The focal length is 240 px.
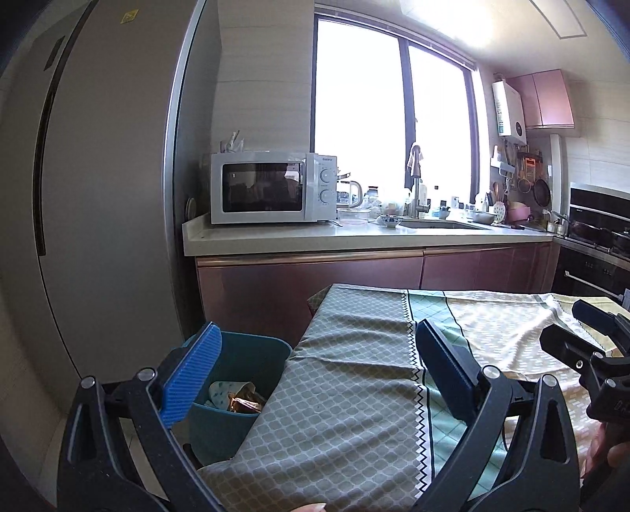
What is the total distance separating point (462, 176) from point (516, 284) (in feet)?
3.15

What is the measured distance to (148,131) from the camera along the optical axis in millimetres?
417

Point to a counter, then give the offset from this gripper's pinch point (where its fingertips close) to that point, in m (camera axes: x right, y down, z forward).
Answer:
[354,240], offset (0.111, -0.073, 0.601)

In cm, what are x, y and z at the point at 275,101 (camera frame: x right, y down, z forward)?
(-21.8, -77.4, 105.4)

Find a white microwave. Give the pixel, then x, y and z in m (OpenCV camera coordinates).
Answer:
(272, 187), at (-0.161, -0.229, 0.815)

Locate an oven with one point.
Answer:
[591, 252]

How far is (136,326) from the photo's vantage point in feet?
1.74

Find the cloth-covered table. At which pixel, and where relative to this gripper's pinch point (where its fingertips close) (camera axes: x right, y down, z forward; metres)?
(354, 378), offset (0.047, 0.125, 0.147)

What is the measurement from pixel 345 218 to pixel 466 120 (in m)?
1.52

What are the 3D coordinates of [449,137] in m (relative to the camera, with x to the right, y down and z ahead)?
(1.002, -0.883, 1.504)

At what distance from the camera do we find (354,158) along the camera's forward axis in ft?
4.44

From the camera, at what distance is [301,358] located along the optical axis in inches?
12.25

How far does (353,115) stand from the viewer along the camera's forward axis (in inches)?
50.73

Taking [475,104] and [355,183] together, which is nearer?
[355,183]

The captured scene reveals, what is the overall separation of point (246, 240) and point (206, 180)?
45.5 cm

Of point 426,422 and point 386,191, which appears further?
point 386,191

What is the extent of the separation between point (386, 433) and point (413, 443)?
0.108ft

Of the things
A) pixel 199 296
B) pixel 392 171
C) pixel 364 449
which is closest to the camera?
pixel 364 449

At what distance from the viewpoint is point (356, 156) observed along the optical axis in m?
1.35

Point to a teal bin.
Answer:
(221, 429)

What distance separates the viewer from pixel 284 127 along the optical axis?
1105 mm

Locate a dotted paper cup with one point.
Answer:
[221,392]

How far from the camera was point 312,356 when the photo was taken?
0.32m
